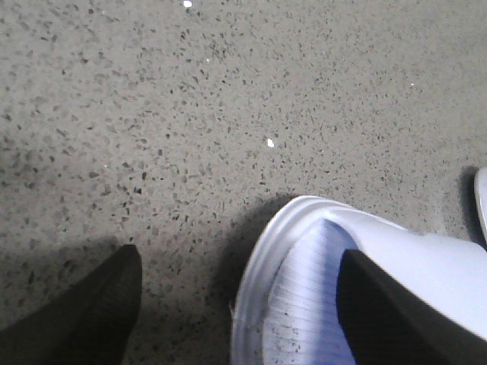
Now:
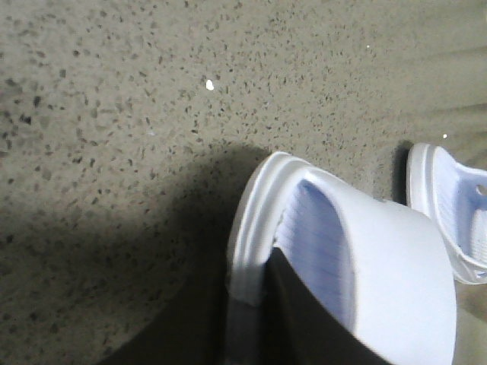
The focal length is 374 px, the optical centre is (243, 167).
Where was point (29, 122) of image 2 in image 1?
[140, 193]
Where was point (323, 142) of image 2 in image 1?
[382, 178]
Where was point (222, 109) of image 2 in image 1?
[283, 161]
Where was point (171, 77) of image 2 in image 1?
[239, 142]
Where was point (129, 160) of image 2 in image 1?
[213, 213]
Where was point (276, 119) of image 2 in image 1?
[332, 163]
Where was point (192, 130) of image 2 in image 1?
[260, 182]
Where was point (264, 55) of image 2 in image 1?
[313, 110]
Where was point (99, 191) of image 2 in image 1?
[193, 241]
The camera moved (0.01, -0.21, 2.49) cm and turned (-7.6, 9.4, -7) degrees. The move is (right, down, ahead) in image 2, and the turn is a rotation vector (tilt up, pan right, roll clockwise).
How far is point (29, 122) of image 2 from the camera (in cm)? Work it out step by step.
In image 1: (140, 193)
Lens distortion: small
Corrected for the turn = (140, 193) rotated by (7.6, -9.4, 7) degrees = (71, 126)
Shift in x = 71 − 29 = 42 px
Pixels from centre = 71 − 243 = -172 px
Depth = (focal length × move right − pixels from centre × move ahead) / shift = (374 × 0.01 − (-172) × 2.49) / 42 = (3.74 − (-428.28)) / 42 = 432.02 / 42 = 10.3 cm
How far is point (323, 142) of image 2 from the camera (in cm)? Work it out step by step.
In image 1: (382, 178)
Lens distortion: small
Corrected for the turn = (382, 178) rotated by (7.6, -9.4, 7) degrees = (317, 141)
Shift in x = 317 − 323 = -6 px, too small to triangulate
Depth by eye ≈ 22.8 cm
